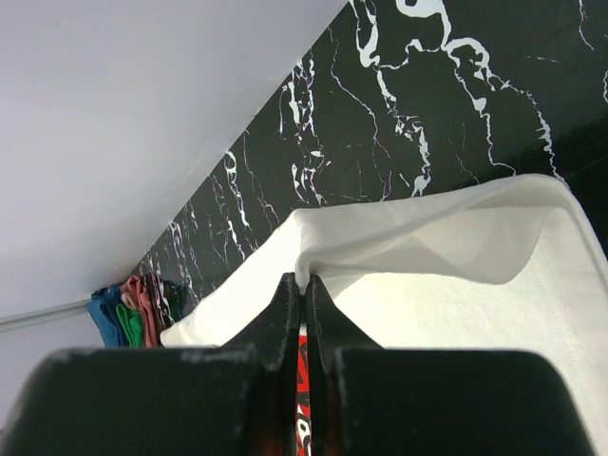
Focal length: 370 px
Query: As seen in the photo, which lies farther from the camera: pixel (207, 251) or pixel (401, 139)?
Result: pixel (207, 251)
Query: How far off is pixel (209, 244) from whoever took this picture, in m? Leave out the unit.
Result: 0.490
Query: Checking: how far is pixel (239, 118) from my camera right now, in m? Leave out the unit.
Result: 0.366
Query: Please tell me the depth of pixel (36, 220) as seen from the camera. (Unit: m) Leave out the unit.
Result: 0.436
